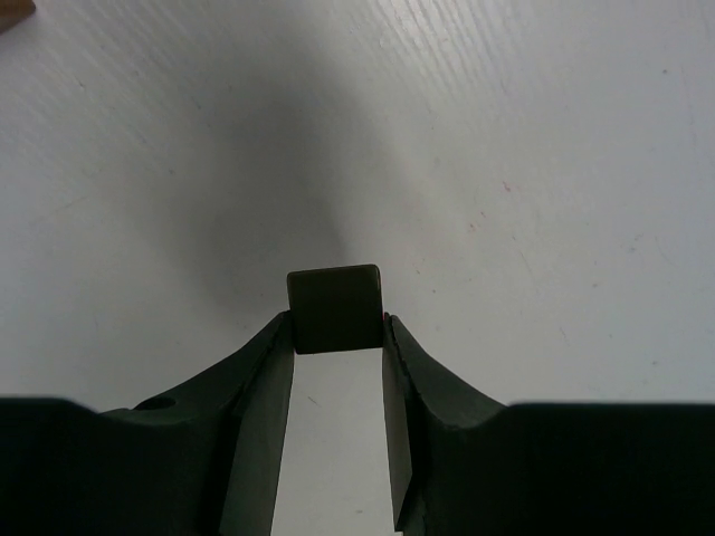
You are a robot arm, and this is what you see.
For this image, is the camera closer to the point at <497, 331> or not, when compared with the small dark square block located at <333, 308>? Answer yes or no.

no

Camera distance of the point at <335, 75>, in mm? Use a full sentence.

Measured from the camera, the point at <335, 75> is 150 mm away.

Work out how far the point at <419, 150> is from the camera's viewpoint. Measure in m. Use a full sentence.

The point at <419, 150> lies at roughly 0.168 m from the camera.

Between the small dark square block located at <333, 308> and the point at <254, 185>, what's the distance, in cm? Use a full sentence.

distance from the small dark square block located at <333, 308> to the point at <254, 185> is roughly 6.4 cm

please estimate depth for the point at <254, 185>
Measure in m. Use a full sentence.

From the lens, the point at <254, 185> is about 0.169 m away.

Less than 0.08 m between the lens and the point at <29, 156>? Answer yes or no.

no

